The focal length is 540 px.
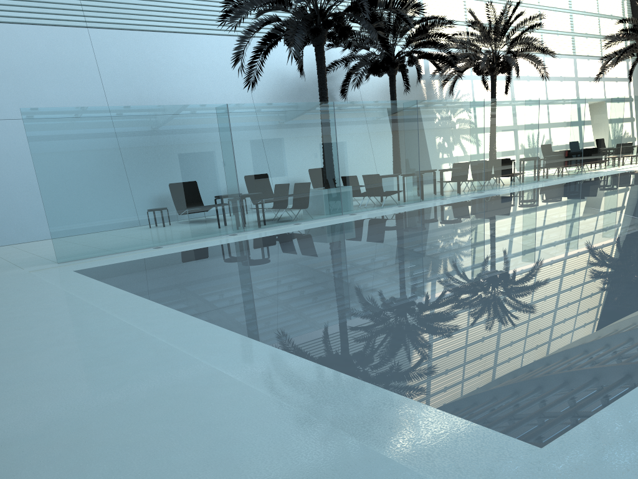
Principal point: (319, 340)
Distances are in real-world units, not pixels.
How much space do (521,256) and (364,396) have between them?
442 centimetres

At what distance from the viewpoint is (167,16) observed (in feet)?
56.4

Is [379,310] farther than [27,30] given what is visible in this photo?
No

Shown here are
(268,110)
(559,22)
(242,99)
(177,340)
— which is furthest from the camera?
(559,22)

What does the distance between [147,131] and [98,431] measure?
8986 millimetres

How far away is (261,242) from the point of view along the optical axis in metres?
10.4

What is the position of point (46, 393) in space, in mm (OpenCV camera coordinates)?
(-1819, 350, 3624)

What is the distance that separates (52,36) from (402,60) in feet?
35.9

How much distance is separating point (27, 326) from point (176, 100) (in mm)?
14078

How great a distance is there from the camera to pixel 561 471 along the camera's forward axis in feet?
7.45

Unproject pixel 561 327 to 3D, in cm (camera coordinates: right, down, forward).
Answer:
(181, -10, 405)

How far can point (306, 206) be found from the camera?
12972 mm

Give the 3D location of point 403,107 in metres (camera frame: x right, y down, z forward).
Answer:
(2.21, -6.08, 14.19)

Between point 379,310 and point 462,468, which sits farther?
point 379,310

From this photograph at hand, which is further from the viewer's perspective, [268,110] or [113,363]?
[268,110]

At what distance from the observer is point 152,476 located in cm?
247

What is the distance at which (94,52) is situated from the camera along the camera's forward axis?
52.3ft

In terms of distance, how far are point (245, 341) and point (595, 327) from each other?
8.75ft

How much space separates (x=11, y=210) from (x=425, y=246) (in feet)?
39.4

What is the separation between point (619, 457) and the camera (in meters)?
2.32

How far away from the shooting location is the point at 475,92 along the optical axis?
2550cm

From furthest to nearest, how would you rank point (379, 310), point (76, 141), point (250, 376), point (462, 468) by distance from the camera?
point (76, 141) > point (379, 310) > point (250, 376) > point (462, 468)

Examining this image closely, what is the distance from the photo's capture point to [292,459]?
2.50 m
